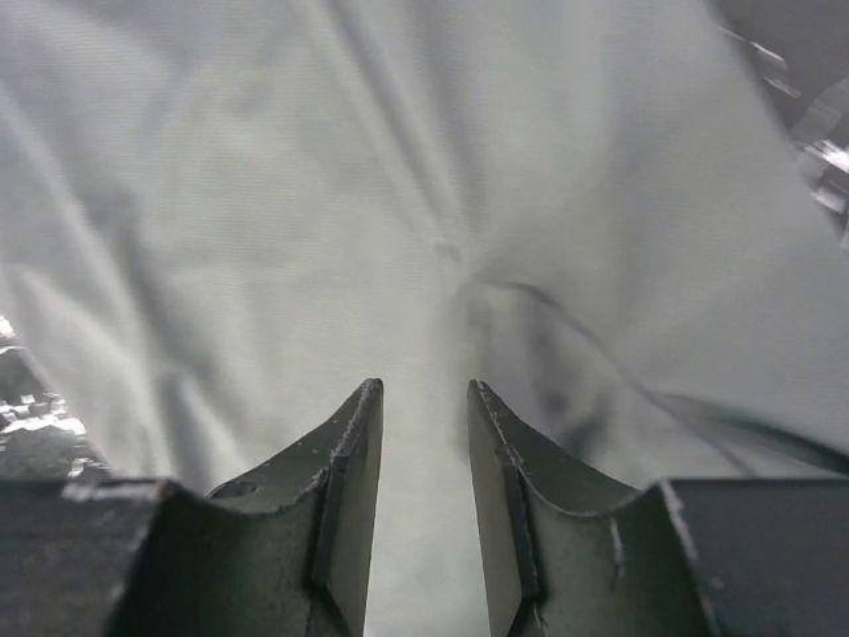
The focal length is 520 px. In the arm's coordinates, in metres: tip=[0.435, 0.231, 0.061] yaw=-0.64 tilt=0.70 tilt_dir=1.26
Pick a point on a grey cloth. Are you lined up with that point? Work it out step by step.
Grey cloth: at (272, 202)
Spot straight below the gripper: (459, 349)
Gap right in the image: about -0.075 m
Gap up in the image: about 0.055 m
Image right, in the arm's axes = (cos(yaw), sin(yaw)) = (cos(-0.64), sin(-0.64)) = (0.802, -0.597)
Image up, in the arm's axes = (-sin(yaw), cos(yaw)) = (0.597, 0.802)
Move = gap right * image right + gap up * image up = -0.075 * (0.802, -0.597) + 0.055 * (0.597, 0.802) = (-0.027, 0.089) m
Goal = tip + move = (0.435, 0.231) + (-0.027, 0.089) = (0.408, 0.320) m
Length of the move = sqrt((-0.027)^2 + 0.089^2) = 0.093 m
Lined up (within 0.02 m)? 0.093 >= 0.02, so no
